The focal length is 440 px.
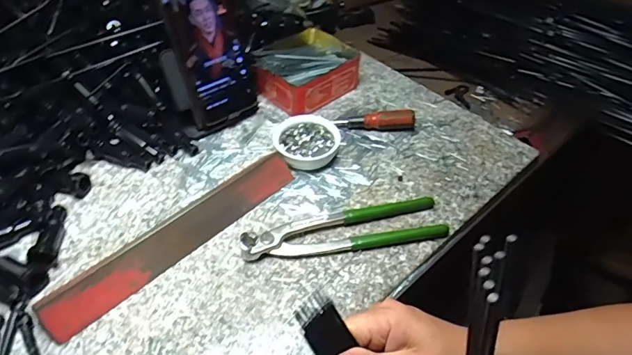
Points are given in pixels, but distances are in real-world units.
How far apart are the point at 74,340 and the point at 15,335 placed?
1.83 inches

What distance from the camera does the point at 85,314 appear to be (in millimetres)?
362

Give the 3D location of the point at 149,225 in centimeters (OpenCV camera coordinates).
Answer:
(-16.5, 4.8, 43.8)

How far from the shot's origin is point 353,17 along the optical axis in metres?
0.795

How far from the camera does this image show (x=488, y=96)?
648mm

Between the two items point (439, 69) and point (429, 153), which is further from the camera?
point (439, 69)

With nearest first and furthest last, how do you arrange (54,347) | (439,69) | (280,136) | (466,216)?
(54,347) → (466,216) → (280,136) → (439,69)

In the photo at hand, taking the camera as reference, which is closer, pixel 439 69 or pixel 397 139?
pixel 397 139

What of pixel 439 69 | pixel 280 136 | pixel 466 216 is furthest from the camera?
pixel 439 69

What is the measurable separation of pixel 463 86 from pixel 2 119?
23.28 inches

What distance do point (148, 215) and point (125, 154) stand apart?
0.088 metres

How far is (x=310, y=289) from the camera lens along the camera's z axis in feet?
1.298

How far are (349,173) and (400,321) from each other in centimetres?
22.4

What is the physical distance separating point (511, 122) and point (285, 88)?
12.46 inches

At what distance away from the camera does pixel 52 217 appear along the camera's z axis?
421 mm

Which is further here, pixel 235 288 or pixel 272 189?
pixel 272 189

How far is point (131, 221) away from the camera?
44.0 cm

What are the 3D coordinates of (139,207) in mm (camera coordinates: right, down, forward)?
(-181, 31, 453)

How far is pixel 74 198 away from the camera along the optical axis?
0.458m

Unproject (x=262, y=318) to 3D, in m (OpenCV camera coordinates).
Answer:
(-0.046, 0.119, 0.373)

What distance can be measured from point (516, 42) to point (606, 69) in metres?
0.125

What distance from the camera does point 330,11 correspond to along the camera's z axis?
31.18 inches

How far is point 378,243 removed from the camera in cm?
42.5
